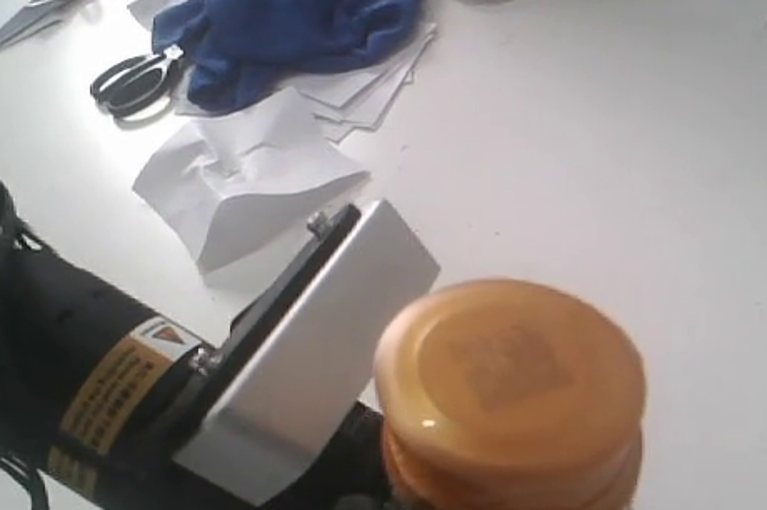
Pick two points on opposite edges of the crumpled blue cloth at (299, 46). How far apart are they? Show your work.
True span ≈ 20.5 cm
Edge pixels: (152, 46), (404, 46)
Apparent span = 404 - 152 = 252 px
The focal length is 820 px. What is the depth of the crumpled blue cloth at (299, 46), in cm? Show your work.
Distance = focal length × true span / apparent span = 820 × 20.5 / 252 = 66.7 cm
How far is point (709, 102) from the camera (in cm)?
51.8
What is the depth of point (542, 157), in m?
0.514
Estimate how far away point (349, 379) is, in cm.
18.0
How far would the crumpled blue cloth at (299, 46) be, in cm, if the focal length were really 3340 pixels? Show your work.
Distance = focal length × true span / apparent span = 3340 × 20.5 / 252 = 271.7 cm
